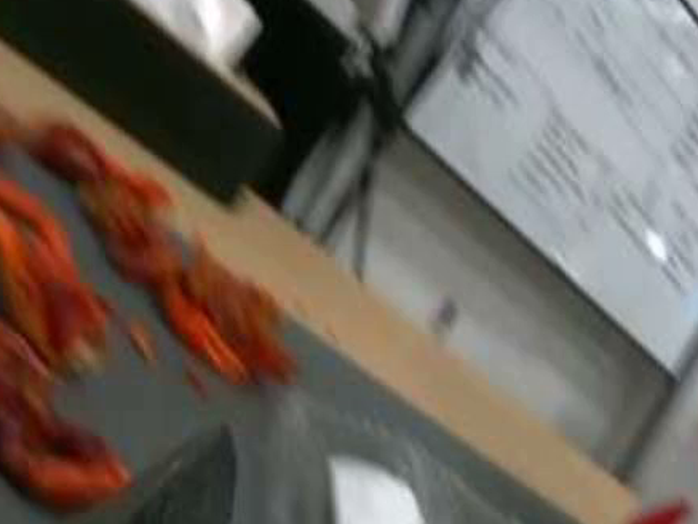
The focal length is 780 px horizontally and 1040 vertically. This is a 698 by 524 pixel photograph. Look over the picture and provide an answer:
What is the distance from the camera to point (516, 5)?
2648mm

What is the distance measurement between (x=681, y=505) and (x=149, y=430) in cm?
41.9

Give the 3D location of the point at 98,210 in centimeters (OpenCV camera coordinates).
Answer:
(-15.4, -2.3, 52.8)

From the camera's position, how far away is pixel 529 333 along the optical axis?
10.840 ft

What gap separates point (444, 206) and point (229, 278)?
263.2 cm

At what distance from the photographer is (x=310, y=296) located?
71.3 centimetres

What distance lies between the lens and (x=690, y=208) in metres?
2.926

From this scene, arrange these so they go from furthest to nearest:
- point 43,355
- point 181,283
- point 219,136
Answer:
point 219,136
point 181,283
point 43,355

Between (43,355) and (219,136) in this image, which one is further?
(219,136)

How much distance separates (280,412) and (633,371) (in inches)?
127.69

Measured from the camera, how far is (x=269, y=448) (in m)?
0.442

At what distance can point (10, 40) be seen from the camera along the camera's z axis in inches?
27.07

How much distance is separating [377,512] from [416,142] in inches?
94.74

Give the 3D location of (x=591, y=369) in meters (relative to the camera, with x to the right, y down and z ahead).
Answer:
(1.097, 0.365, 3.391)

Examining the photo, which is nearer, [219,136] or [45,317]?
[45,317]

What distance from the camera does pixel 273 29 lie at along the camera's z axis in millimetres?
2730

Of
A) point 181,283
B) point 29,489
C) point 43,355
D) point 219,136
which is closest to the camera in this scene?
point 29,489

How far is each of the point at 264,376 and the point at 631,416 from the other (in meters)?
3.338

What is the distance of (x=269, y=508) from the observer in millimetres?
392

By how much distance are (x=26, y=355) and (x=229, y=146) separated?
0.426 metres

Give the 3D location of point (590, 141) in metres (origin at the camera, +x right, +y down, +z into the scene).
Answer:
(0.890, -0.335, 2.811)

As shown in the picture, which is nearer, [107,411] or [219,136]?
[107,411]

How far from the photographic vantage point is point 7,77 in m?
0.638
